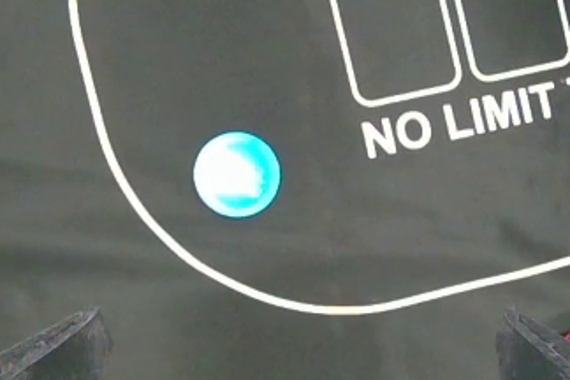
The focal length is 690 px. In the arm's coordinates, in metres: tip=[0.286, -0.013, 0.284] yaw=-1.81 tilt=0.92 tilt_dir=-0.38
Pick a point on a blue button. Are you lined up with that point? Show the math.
Blue button: at (238, 175)
Going straight down, the gripper lands at: (239, 289)
Offset right in the picture: about 0.000 m
Offset up in the picture: about 0.068 m
Picture right, in the arm's axes = (cos(yaw), sin(yaw)) = (cos(-1.81), sin(-1.81)) = (-0.237, -0.972)
Picture up, in the arm's axes = (-sin(yaw), cos(yaw)) = (0.972, -0.237)
Move = offset right * picture right + offset up * picture up = 0.000 * (-0.237, -0.972) + 0.068 * (0.972, -0.237) = (0.066, -0.016) m
Target = tip + move = (0.286, -0.013) + (0.066, -0.016) = (0.352, -0.029) m
Distance to move = sqrt(0.066^2 + (-0.016)^2) = 0.068 m
Lined up (within 0.02 m)? 0.068 >= 0.02, so no
